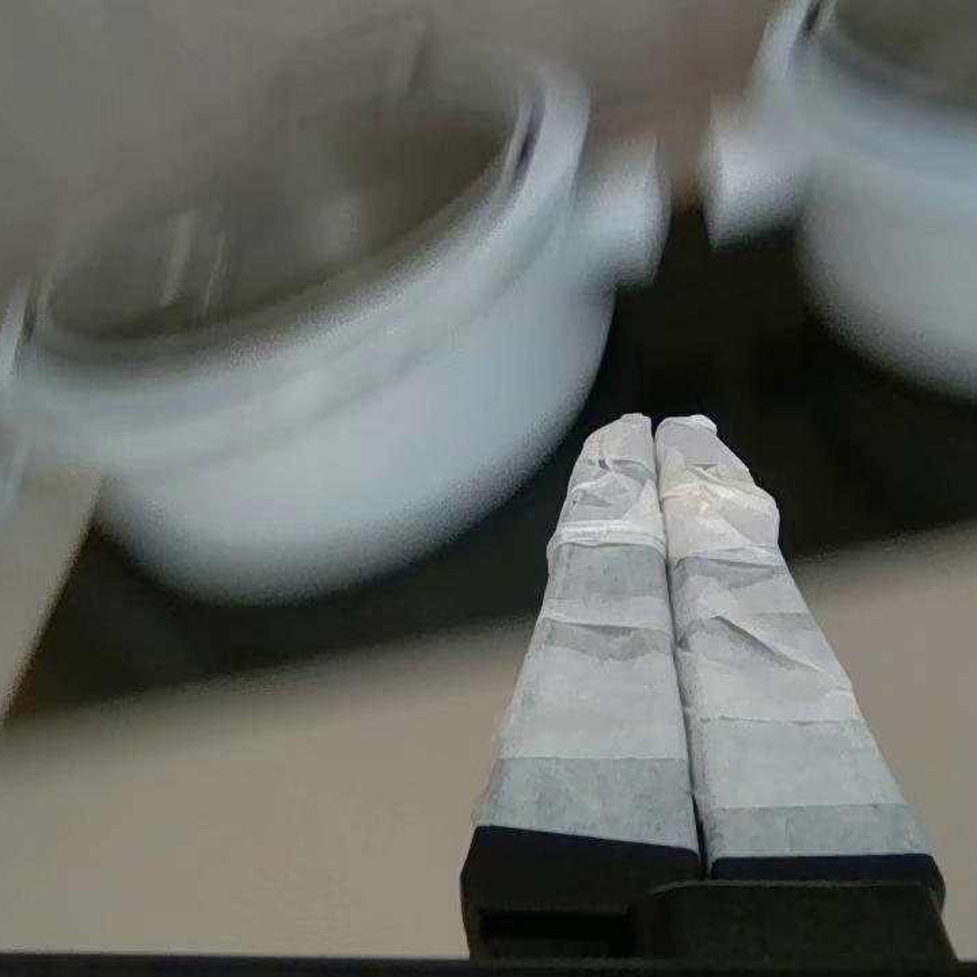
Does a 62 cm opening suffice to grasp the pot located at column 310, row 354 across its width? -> Yes.
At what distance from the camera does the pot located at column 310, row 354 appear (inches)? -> 14.3
